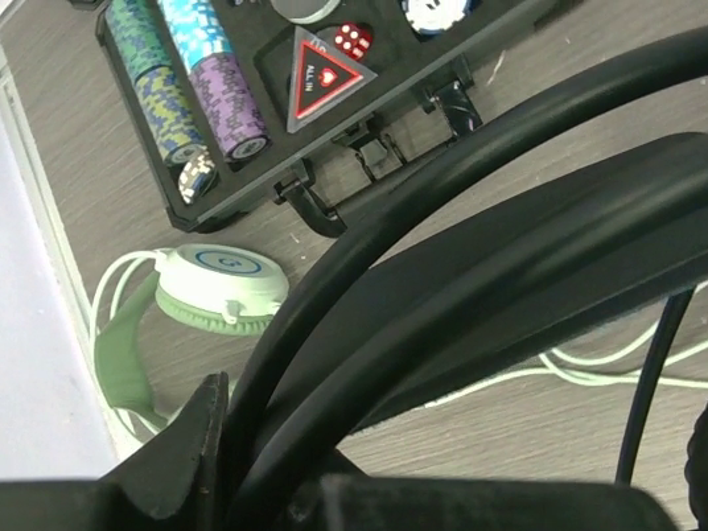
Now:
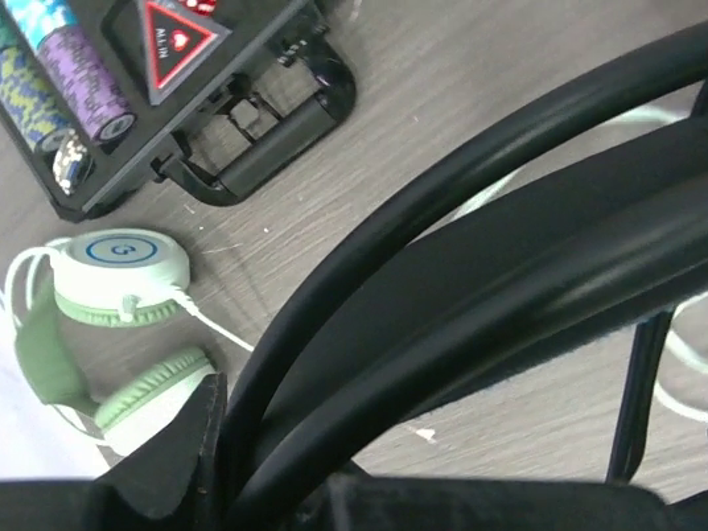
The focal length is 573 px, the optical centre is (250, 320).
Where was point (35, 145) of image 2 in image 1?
[166, 155]
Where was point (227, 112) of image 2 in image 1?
[357, 149]
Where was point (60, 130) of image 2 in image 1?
[192, 144]
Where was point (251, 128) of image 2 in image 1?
[375, 168]
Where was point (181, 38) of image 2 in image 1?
[329, 76]
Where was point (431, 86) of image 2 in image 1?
[557, 151]
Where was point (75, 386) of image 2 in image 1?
[142, 395]
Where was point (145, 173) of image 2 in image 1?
[267, 194]
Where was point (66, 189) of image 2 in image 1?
[187, 198]
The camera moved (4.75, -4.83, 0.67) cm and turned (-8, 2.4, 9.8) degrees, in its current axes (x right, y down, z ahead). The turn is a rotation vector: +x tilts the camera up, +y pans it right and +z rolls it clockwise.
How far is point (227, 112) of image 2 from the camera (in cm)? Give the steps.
Match in image 1: (357, 149)
Lens distortion: small
Corrected for the turn = (357, 149) rotated by (8, -2.4, -9.8) degrees = (299, 44)
Disparity in x = 299 - 227 = 72 px
Pixels from centre = 299 - 250 = 49 px
Depth = (focal length * move right - pixels from centre * move ahead) / disparity = (573 * 4.75 - 49 * 0.67) / 72 = (2721.75 - 32.83) / 72 = 2688.92 / 72 = 37.3 cm
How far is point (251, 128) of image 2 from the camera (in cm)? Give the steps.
Match in image 1: (375, 168)
Lens distortion: small
Corrected for the turn = (375, 168) rotated by (8, -2.4, -9.8) degrees = (320, 62)
Disparity in x = 320 - 251 = 69 px
Pixels from centre = 320 - 250 = 70 px
Depth = (focal length * move right - pixels from centre * move ahead) / disparity = (573 * 4.75 - 70 * 0.67) / 69 = (2721.75 - 46.9) / 69 = 2674.85 / 69 = 38.8 cm
